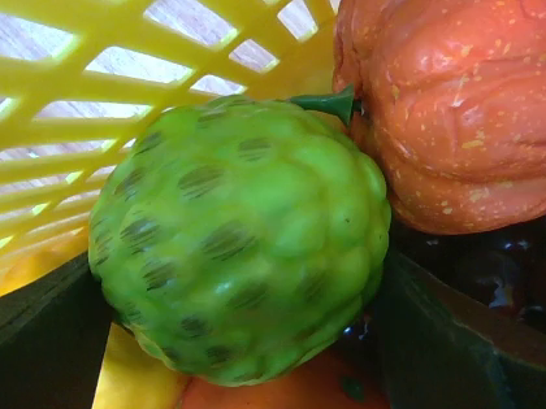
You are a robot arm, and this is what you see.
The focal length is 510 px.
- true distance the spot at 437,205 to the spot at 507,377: 5.7 centimetres
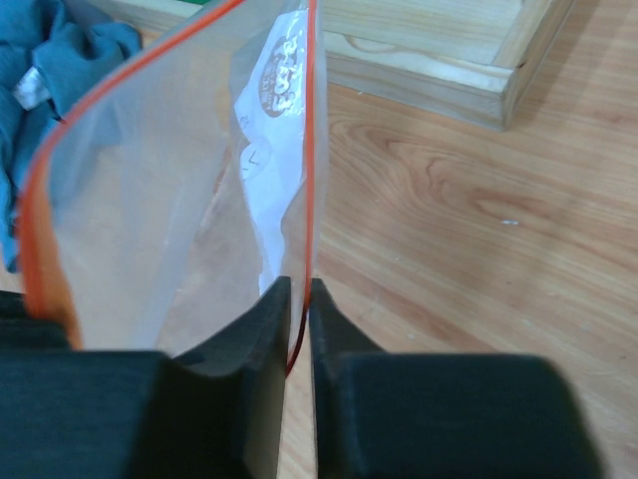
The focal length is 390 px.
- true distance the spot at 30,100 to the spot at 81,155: 13.4 centimetres
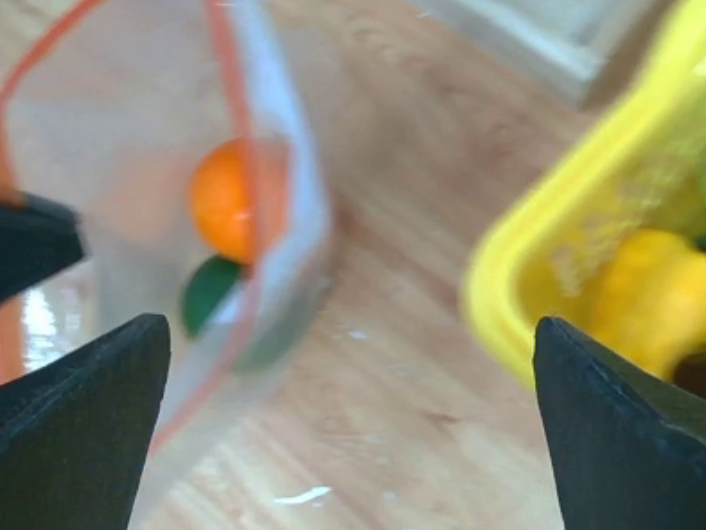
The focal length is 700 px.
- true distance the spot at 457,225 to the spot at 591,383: 34.0 centimetres
